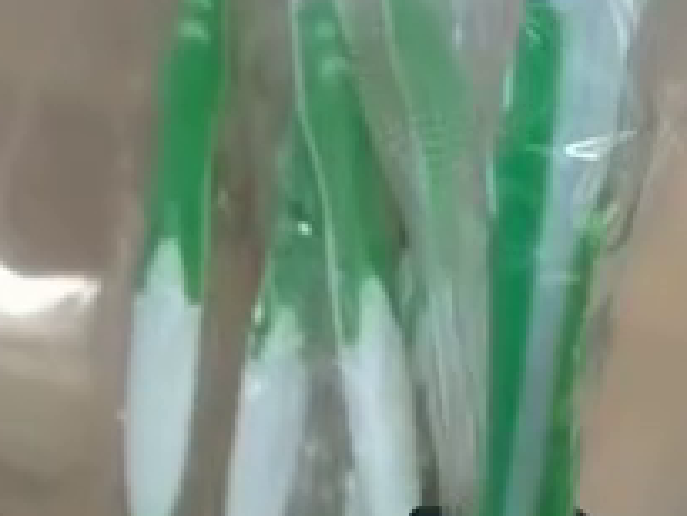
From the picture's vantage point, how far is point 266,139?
0.21 meters

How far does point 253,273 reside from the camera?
21.5 cm

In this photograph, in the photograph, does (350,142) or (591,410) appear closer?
(350,142)

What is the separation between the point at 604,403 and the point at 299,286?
0.238ft

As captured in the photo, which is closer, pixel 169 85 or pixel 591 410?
pixel 169 85

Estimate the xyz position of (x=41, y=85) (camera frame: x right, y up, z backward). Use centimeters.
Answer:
(-5.5, 3.1, -21.0)

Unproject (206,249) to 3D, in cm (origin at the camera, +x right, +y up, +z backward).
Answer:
(-2.6, 0.1, -21.3)

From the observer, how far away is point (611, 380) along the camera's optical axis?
23.2 centimetres

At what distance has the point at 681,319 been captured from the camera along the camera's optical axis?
0.23 meters

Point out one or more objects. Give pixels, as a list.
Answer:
- wrapped green toothbrush [521,185]

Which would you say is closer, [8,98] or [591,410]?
[8,98]

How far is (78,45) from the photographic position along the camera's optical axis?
20.9 cm

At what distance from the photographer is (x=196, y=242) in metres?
0.21

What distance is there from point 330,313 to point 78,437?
5.9 centimetres

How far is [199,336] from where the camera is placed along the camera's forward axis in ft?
0.71

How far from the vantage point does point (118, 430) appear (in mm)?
225

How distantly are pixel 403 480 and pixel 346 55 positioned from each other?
8.0cm

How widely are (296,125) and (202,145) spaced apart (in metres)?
0.02
